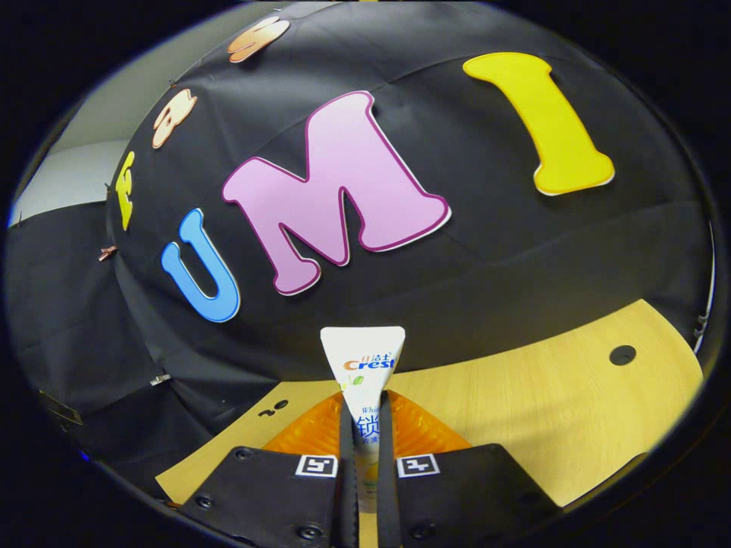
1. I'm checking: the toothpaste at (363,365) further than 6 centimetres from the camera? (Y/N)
Y
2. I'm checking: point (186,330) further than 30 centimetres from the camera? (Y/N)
Y
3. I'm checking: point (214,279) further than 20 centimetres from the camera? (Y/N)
Y
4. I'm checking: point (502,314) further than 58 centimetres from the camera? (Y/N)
N
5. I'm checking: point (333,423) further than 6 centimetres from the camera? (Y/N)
Y
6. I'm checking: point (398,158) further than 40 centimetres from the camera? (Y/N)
N
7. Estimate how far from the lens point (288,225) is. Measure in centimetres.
40.7 centimetres from the camera.
